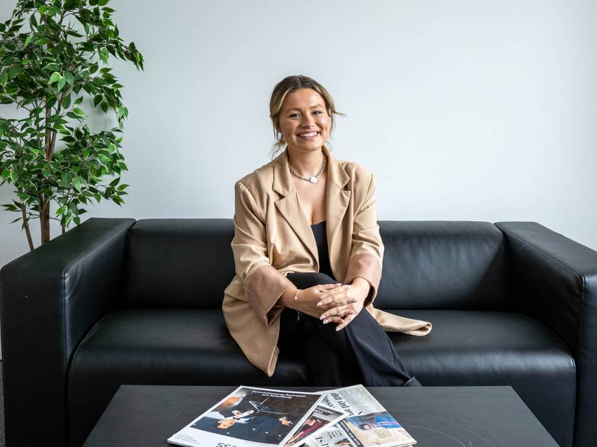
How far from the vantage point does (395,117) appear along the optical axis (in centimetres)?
281

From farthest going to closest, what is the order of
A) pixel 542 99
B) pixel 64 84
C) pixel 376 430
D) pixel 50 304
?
pixel 542 99 > pixel 64 84 > pixel 50 304 > pixel 376 430

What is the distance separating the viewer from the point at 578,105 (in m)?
2.78

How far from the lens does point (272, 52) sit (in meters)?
2.77

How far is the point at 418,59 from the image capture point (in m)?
2.77

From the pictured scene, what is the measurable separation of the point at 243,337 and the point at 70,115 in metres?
1.14

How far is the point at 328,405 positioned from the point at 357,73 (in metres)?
1.73

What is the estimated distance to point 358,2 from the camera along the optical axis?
8.97ft

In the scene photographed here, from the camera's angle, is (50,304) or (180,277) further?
(180,277)

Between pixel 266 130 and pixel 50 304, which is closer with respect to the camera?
pixel 50 304

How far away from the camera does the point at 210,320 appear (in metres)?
2.25

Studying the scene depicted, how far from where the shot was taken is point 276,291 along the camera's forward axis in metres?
1.95

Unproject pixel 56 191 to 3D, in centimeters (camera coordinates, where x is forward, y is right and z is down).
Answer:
(266, -98, -13)

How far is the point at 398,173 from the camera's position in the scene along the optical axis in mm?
2848

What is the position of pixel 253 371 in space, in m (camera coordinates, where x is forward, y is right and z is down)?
(1.92, -0.13, 0.44)

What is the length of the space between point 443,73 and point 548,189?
0.70m

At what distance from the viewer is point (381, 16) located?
9.00 feet

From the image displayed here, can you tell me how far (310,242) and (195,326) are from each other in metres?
0.48

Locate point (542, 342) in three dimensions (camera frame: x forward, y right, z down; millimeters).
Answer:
(2012, 772, 377)

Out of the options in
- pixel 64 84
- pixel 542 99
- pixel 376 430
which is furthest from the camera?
pixel 542 99

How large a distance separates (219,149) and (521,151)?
133 centimetres

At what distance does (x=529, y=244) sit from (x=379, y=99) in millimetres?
921
